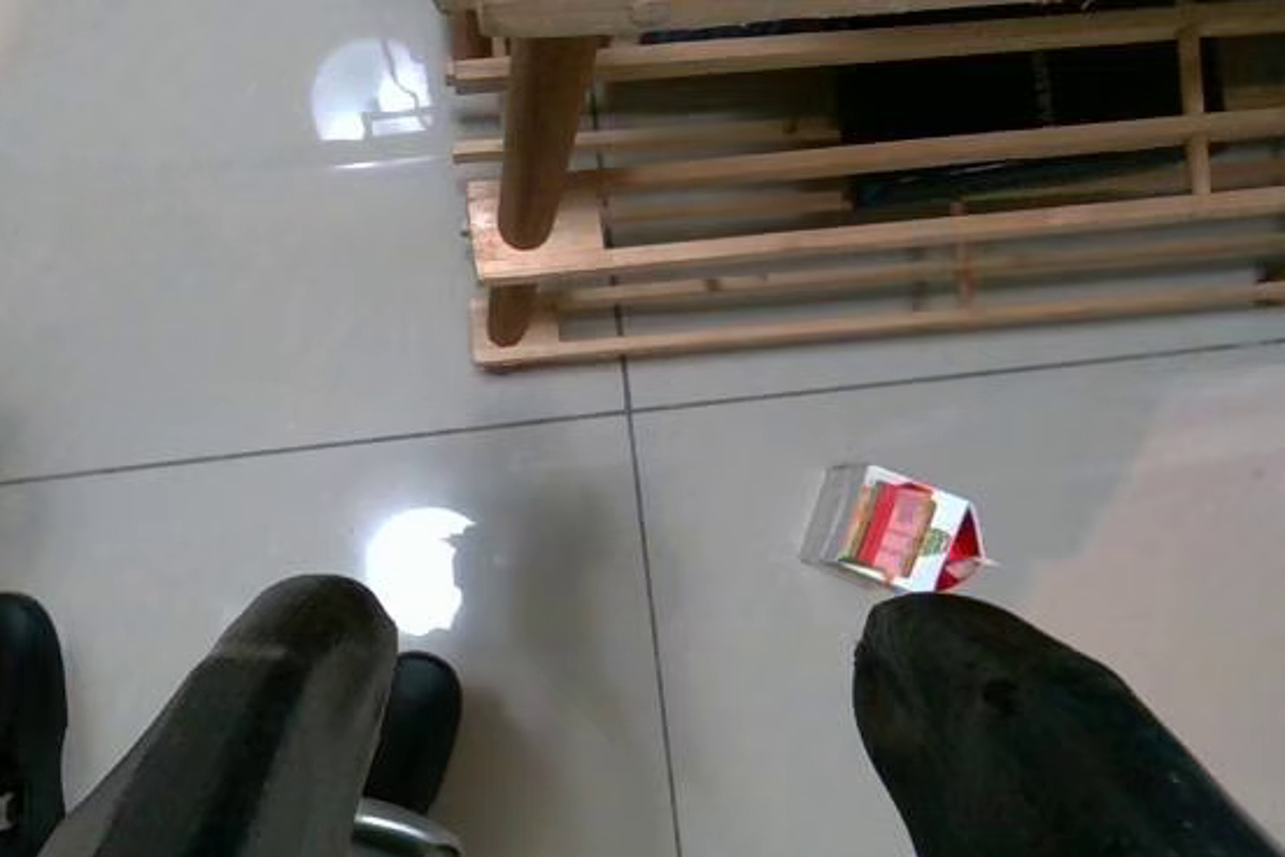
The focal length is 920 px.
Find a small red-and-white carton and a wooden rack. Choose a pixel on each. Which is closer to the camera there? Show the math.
Small red-and-white carton: at (890, 529), depth ≈ 59.5 cm
Wooden rack: at (583, 261), depth ≈ 39.6 cm
Comparison: 39.6 < 59.5
Closer: wooden rack
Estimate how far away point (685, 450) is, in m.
0.66
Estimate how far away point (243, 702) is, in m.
0.07
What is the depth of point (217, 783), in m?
0.06
